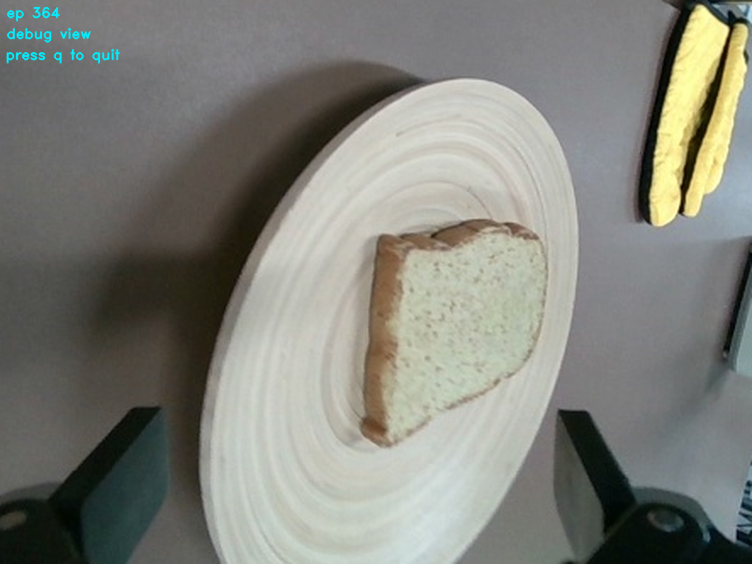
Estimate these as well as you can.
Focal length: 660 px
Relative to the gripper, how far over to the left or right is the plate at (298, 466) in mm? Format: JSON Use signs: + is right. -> {"right_mm": -41}
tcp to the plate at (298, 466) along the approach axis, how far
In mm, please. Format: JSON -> {"answer_mm": 150}
